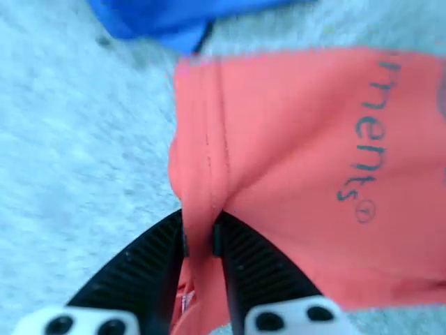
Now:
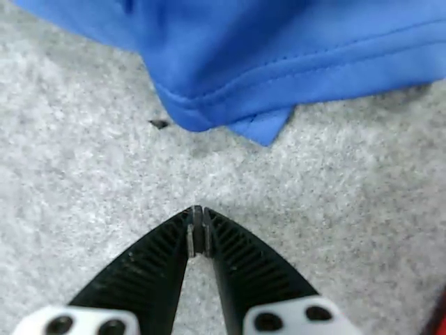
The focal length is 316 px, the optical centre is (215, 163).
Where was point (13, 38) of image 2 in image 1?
out of view
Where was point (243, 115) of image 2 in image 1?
[165, 27]
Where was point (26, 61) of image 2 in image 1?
out of view
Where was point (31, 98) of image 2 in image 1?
out of view
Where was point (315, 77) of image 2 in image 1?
out of view
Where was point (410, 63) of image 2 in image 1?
out of view
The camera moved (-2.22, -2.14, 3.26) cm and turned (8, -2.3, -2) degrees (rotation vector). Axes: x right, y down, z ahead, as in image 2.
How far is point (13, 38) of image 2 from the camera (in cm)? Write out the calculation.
Match in image 1: out of view, so can't triangulate
Estimated depth ≈ 11.3 cm
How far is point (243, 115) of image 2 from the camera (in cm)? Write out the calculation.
Match in image 1: (165, 27)
Lens distortion: small
Corrected for the turn = (165, 27) rotated by (-8, 2.3, 2) degrees = (184, 76)
Shift in x = 184 − 243 = -59 px
Pixels from centre = 184 − 215 = -31 px
Depth = (focal length × move right − pixels from centre × move ahead) / shift = (316 × (-2.22) − (-31) × 3.26) / (-59) = (-701.52 − (-101.06)) / (-59) = -600.46 / (-59) = 10.2 cm
